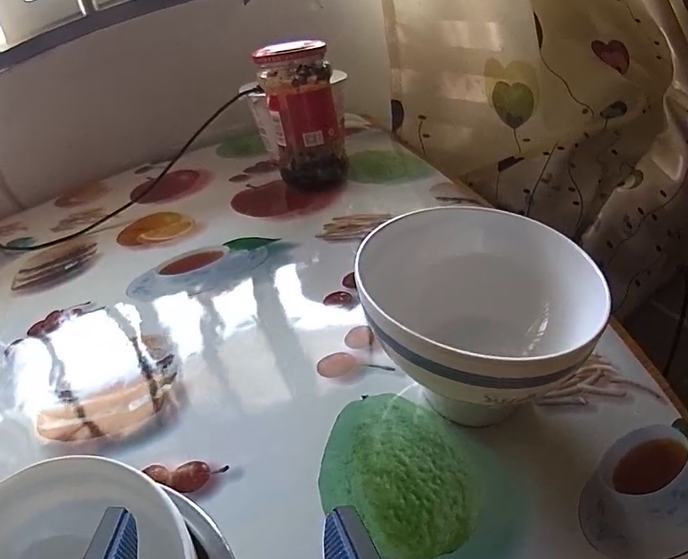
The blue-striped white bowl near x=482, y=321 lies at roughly 23 cm from the camera.
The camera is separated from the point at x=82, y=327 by 32 cm.
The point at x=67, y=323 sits 33 cm from the camera.
